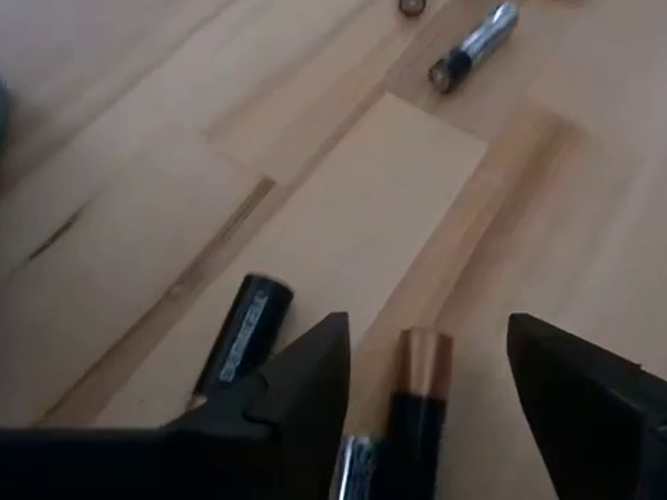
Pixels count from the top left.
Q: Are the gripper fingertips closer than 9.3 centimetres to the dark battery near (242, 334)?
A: Yep
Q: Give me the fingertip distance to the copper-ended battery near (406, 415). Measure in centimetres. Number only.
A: 2
